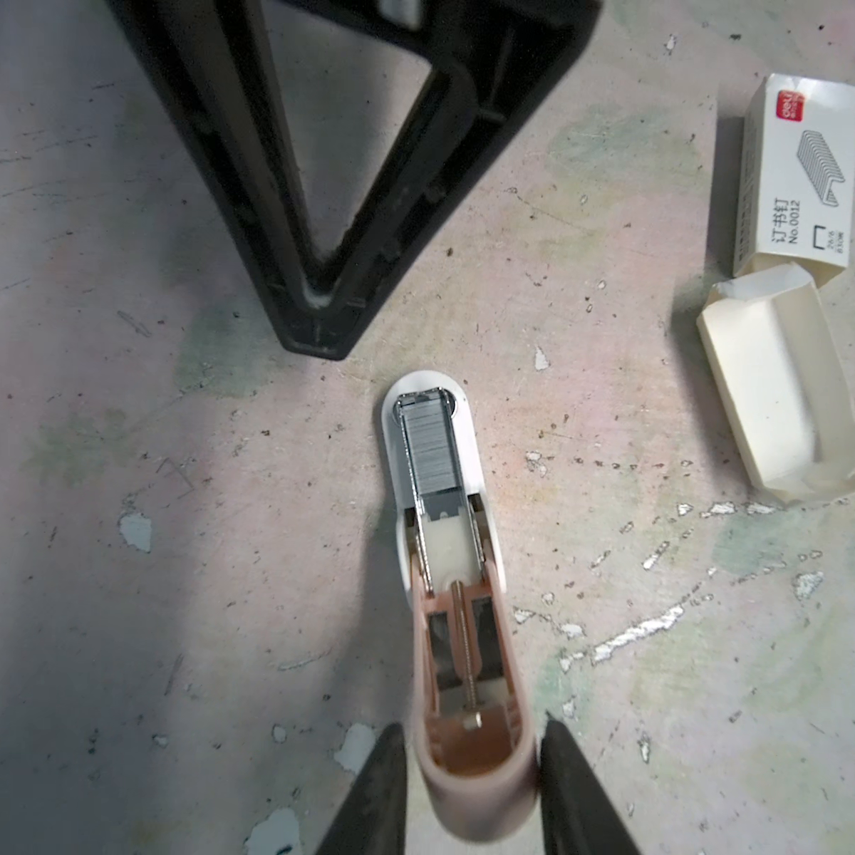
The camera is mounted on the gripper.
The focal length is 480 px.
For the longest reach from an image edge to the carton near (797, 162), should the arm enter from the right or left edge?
left
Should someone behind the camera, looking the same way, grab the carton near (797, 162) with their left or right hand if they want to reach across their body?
left
